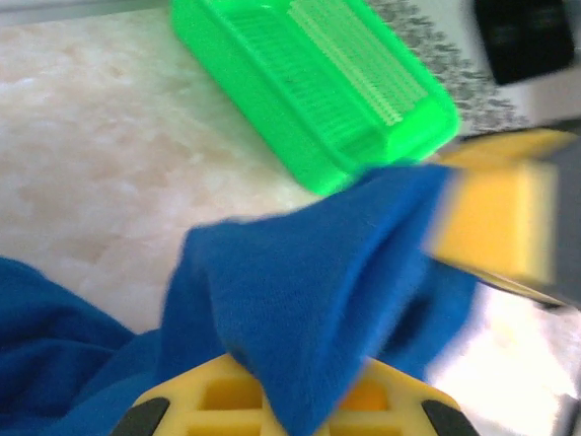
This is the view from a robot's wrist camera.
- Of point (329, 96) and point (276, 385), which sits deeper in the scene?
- point (329, 96)
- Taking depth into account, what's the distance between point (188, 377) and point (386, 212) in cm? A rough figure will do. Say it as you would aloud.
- five centimetres
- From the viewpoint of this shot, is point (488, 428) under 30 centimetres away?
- nope
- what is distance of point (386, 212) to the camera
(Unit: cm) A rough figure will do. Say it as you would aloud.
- eight centimetres
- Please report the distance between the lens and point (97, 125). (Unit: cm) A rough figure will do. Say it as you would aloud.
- thirty-eight centimetres
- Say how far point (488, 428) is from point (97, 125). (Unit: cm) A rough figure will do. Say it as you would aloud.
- fifty centimetres
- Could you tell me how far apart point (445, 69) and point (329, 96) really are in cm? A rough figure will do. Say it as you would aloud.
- twenty-one centimetres
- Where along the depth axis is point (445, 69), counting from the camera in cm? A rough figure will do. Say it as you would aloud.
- sixty-two centimetres
